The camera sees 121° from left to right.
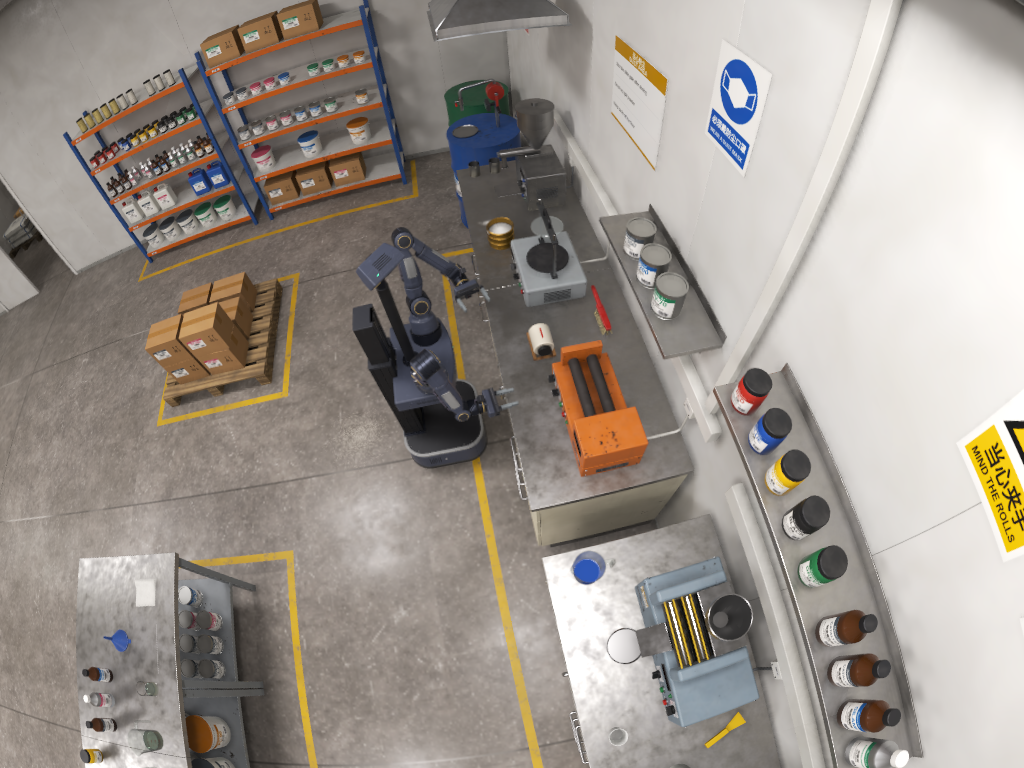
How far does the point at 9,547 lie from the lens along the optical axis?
265.2 centimetres

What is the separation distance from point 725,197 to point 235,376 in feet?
11.165

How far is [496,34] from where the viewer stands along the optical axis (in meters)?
3.761

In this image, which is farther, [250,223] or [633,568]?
[250,223]

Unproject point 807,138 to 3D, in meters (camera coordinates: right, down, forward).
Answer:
(0.651, -0.541, 0.840)

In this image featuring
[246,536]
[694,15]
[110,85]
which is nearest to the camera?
[694,15]

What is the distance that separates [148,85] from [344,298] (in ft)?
9.178

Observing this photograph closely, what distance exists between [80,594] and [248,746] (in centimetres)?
132.0

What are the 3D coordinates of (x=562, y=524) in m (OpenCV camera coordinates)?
(0.240, 0.668, 2.241)

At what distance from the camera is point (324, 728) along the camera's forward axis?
2135mm

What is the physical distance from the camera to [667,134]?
150.6 cm

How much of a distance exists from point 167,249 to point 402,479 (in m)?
4.013

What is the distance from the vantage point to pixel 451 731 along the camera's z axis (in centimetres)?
213.5

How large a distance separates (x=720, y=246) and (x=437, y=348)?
1.429 meters

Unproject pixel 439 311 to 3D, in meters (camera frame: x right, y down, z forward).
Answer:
(-0.545, -0.545, 3.606)

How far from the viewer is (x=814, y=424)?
1.067m

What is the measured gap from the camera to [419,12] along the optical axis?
342.8 centimetres

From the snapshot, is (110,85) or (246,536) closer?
(246,536)

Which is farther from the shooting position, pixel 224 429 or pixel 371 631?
pixel 224 429

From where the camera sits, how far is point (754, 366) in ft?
4.378

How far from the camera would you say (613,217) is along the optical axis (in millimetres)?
1854

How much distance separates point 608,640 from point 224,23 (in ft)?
17.291

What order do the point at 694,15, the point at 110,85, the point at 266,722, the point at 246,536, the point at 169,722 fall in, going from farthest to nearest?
the point at 110,85 > the point at 246,536 > the point at 266,722 > the point at 169,722 > the point at 694,15
